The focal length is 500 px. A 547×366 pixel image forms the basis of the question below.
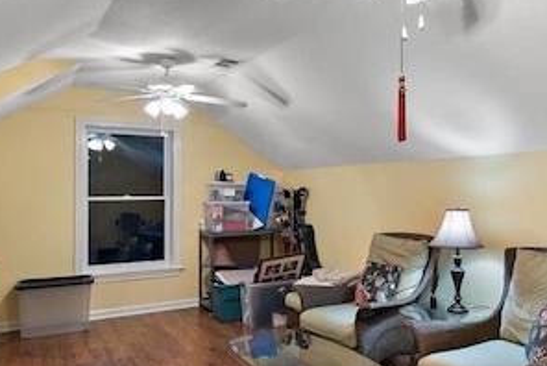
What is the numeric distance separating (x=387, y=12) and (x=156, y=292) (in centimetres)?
419

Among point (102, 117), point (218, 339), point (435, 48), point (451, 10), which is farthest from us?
point (102, 117)

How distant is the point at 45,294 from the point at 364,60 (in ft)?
12.1

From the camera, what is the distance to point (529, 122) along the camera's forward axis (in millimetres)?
2789

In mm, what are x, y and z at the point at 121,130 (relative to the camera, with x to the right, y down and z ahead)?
(-1520, -547, 5682)

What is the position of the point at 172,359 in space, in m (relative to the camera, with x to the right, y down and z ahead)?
(-0.74, 1.39, 4.15)

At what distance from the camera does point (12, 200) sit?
5240 millimetres

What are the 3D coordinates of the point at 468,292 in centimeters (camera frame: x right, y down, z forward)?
(145, 82, 349)

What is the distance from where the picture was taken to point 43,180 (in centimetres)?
535

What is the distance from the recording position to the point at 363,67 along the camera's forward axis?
3.24 metres

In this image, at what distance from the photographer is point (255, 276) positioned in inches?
193

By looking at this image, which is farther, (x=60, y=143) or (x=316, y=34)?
(x=60, y=143)

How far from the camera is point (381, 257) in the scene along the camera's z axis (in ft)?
13.1

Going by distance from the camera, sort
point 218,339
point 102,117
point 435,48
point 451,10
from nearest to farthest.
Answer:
point 451,10
point 435,48
point 218,339
point 102,117

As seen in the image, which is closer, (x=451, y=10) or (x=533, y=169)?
(x=451, y=10)

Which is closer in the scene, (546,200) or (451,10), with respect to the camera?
(451,10)

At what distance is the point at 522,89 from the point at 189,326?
3.81m

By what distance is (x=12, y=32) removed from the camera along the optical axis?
2554 mm

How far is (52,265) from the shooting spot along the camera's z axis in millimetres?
5379

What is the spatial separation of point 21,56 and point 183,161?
2.72 metres

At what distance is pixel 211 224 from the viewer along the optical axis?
566 cm

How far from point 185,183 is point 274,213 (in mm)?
1025

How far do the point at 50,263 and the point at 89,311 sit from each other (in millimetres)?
593
